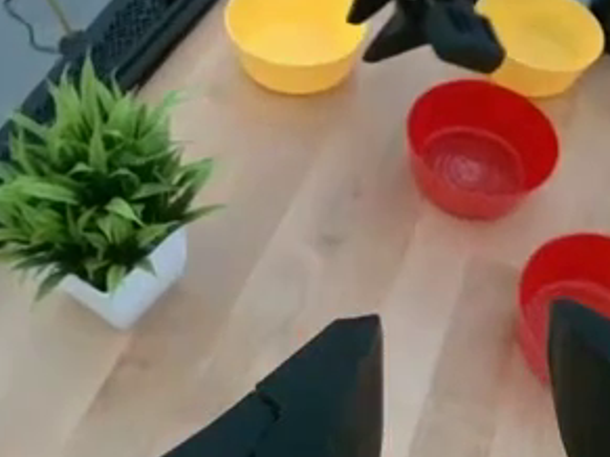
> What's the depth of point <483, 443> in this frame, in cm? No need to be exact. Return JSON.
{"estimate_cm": 41}
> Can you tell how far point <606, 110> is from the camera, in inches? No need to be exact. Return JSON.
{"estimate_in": 23}
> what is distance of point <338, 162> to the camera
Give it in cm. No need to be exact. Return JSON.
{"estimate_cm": 54}
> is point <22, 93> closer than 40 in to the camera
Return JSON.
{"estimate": false}
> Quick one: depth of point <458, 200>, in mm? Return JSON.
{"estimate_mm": 491}
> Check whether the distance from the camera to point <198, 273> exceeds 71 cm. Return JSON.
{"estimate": false}
